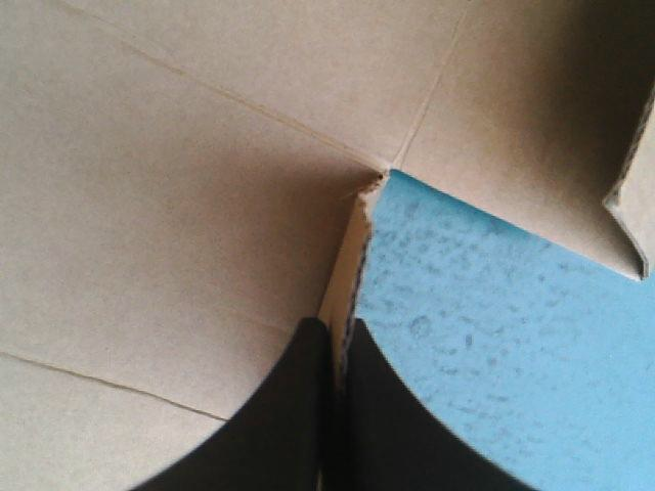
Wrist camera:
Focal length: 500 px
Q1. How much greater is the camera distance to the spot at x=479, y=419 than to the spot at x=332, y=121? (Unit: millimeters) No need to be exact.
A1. about 46 millimetres

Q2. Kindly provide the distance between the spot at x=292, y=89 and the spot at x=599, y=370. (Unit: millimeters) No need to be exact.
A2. about 188 millimetres

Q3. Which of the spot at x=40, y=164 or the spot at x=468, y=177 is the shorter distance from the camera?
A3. the spot at x=40, y=164

